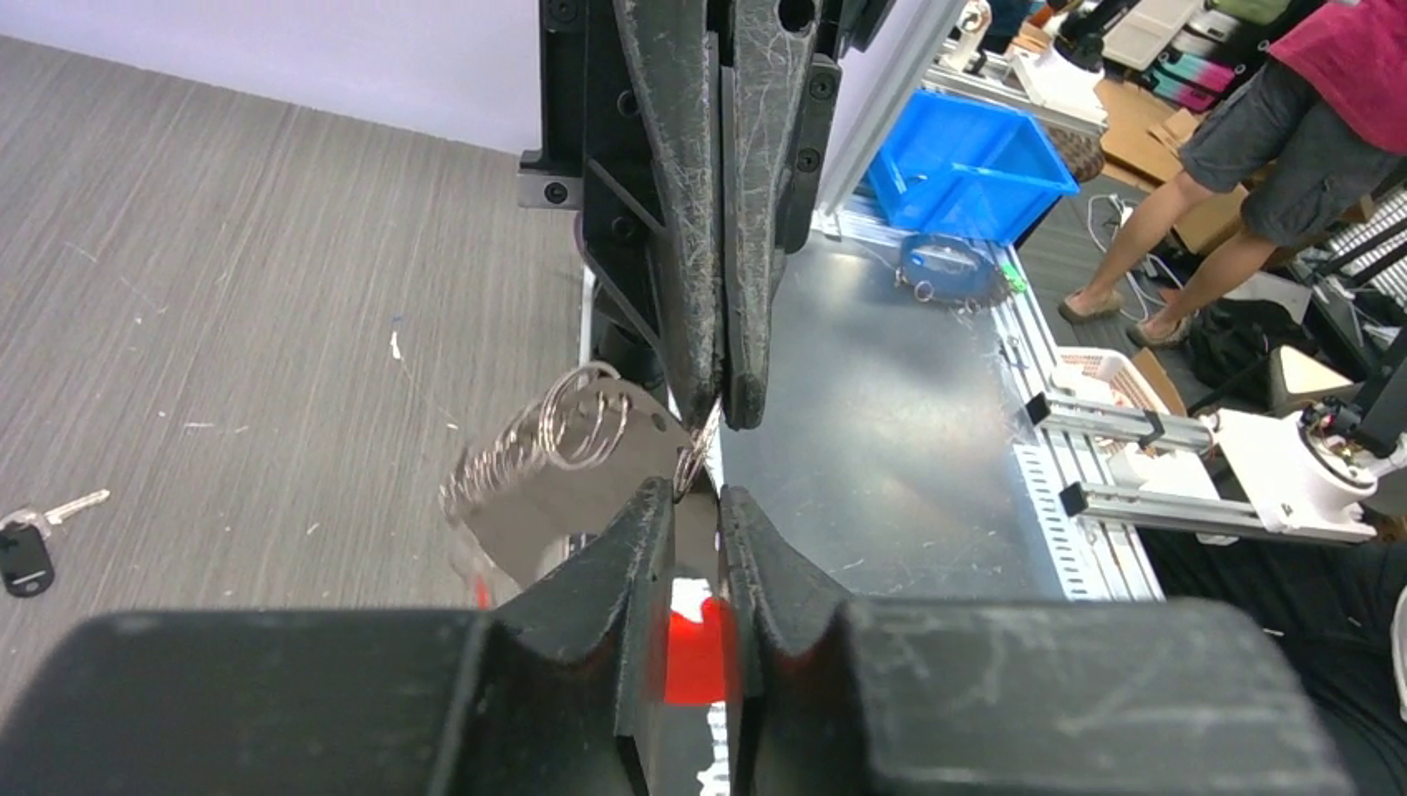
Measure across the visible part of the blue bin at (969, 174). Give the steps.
Physical size ≈ 18.7 cm
Edge pixels: (960, 237), (989, 106)
Size in pixels = √((989 − 960)² + (237 − 106)²) = 134 px
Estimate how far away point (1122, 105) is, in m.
4.056
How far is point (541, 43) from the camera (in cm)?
16.3
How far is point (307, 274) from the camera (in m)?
0.602
